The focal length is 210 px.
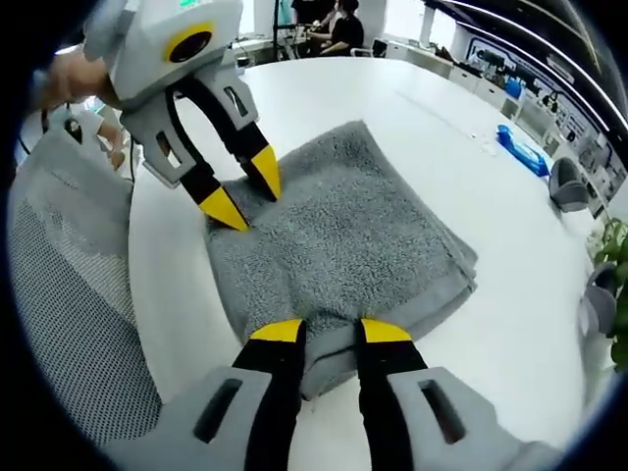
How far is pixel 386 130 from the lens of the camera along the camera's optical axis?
0.28 m

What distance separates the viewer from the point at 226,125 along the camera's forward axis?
124 mm

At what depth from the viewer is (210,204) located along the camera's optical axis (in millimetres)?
127

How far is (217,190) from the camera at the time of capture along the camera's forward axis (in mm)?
127

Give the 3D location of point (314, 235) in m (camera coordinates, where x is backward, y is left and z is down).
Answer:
(-0.147, 0.007, 0.005)

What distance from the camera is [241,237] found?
14.9 centimetres

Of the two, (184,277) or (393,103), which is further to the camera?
(393,103)

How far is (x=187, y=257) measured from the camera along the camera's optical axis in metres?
0.15

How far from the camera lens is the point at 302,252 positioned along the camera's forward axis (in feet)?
0.46

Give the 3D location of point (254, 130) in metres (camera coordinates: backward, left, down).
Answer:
(-0.135, 0.052, -0.073)

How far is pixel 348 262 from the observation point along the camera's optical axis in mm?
135

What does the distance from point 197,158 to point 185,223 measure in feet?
0.30

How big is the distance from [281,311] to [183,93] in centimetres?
16.5

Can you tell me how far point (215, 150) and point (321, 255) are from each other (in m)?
0.21

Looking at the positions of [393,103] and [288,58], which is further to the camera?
[288,58]

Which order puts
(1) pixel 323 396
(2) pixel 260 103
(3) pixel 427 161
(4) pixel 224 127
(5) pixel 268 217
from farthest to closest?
1. (2) pixel 260 103
2. (3) pixel 427 161
3. (5) pixel 268 217
4. (4) pixel 224 127
5. (1) pixel 323 396

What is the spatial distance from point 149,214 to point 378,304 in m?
0.25
